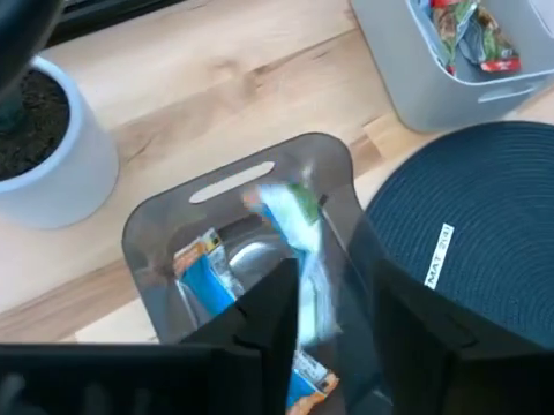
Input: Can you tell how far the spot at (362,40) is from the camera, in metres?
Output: 0.353 metres
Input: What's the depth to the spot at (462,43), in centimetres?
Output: 35.3 centimetres
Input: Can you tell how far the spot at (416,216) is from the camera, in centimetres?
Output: 30.1 centimetres
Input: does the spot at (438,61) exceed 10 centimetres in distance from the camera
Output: yes
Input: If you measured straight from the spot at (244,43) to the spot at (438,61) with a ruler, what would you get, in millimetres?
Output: 175 millimetres
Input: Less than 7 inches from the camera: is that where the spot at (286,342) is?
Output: yes
